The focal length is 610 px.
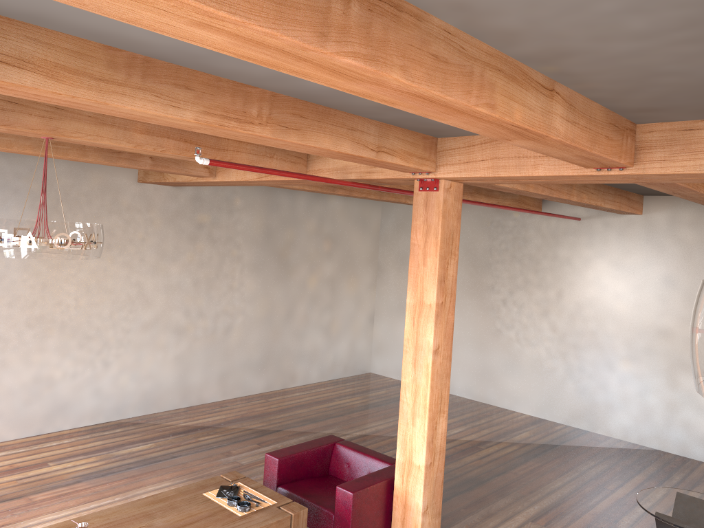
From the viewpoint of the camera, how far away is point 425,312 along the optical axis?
4880mm

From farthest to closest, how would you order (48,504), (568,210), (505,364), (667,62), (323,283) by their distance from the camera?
(323,283), (505,364), (568,210), (48,504), (667,62)

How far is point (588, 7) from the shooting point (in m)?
1.98

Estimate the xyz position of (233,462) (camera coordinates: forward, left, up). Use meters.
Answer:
(6.72, 1.31, -2.50)

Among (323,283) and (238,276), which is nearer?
(238,276)

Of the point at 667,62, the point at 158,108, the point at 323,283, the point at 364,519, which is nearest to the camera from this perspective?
the point at 667,62

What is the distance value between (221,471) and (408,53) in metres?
5.61

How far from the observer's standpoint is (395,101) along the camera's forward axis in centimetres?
234

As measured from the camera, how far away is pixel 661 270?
818 cm

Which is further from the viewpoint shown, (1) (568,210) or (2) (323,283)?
(2) (323,283)

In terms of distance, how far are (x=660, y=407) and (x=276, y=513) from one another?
5972 mm

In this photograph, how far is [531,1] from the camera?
1.97 meters

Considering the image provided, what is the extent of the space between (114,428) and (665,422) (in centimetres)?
712

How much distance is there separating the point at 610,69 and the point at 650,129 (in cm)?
124

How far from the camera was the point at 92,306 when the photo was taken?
7.55 metres

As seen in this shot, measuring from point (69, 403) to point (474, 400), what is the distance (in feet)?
19.9

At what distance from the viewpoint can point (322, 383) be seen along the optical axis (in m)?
10.4

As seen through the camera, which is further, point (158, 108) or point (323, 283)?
point (323, 283)

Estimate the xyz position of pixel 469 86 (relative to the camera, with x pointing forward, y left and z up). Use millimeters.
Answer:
(2336, -450, 574)

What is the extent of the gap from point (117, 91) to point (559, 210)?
7624 millimetres

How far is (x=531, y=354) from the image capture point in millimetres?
9386

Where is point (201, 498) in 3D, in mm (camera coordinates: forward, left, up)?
(4566, 1131, -1966)

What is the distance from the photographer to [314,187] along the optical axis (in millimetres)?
7823
